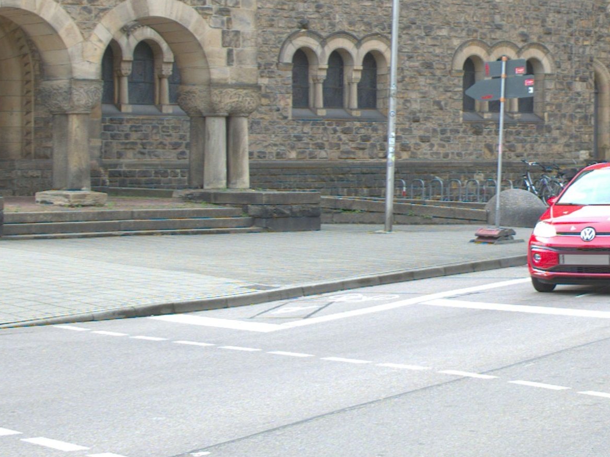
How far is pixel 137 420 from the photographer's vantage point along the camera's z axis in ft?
33.8

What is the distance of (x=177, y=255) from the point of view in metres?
24.5

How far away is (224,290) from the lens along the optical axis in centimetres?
1964

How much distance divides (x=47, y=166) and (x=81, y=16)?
245 inches

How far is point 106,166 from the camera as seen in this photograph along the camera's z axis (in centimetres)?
3569

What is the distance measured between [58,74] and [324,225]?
772cm

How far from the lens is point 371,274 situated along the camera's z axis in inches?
872

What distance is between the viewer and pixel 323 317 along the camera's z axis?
17.8 m

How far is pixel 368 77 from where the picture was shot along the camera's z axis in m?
42.2

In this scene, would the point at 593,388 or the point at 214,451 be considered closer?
the point at 214,451

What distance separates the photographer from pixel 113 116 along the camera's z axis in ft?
118

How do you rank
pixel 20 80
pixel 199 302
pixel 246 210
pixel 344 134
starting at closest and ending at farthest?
pixel 199 302 < pixel 246 210 < pixel 20 80 < pixel 344 134

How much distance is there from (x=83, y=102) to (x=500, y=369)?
17.7m

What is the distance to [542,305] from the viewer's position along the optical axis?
18.6m

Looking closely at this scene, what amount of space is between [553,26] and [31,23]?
52.8 feet

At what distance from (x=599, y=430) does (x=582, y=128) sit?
37052 millimetres

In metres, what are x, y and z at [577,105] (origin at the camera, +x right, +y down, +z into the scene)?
(7.13, -3.20, 46.29)

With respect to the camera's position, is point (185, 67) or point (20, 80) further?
point (185, 67)

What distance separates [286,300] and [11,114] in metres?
16.7

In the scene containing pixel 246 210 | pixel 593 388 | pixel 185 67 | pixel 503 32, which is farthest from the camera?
pixel 503 32

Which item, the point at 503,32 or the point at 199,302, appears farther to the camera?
the point at 503,32

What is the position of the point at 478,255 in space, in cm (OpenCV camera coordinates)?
(255, 39, 2605)

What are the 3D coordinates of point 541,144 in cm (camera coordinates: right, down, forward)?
(609, -215, 4554)
